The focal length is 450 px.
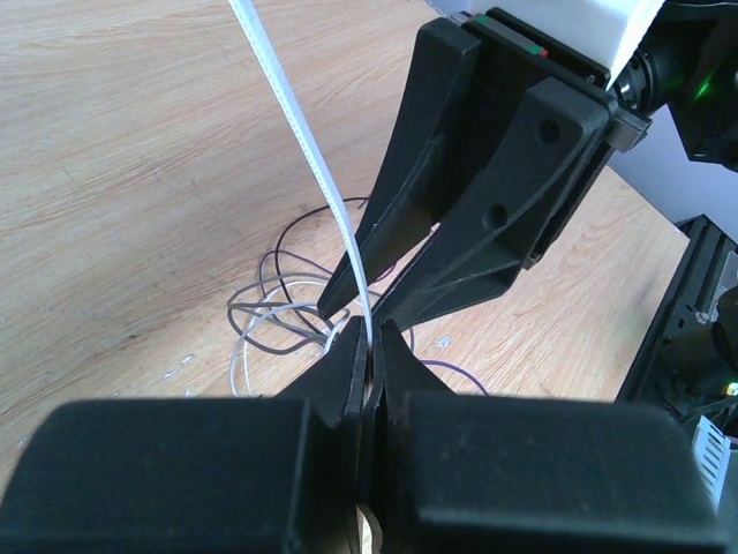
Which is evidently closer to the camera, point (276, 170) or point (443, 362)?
point (443, 362)

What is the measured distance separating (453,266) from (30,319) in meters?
0.301

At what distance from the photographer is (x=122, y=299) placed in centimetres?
33.6

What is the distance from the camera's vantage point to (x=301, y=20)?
1.882 ft

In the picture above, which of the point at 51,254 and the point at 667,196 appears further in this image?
the point at 667,196

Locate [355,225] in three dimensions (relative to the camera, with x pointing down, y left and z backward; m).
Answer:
(-0.052, 0.014, -0.448)

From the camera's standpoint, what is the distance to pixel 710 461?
458mm

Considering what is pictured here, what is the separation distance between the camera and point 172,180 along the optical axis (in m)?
0.400

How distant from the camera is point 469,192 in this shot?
161mm

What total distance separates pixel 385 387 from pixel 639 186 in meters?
0.784

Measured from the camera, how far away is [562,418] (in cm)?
3.3

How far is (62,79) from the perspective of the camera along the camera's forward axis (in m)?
0.410

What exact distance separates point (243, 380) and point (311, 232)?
0.503ft

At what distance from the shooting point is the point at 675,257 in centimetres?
61.4

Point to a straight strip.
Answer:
(302, 128)

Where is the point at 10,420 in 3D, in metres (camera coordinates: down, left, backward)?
(0.088, 0.223, -0.278)

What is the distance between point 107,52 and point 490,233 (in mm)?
462

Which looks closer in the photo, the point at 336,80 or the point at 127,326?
the point at 127,326
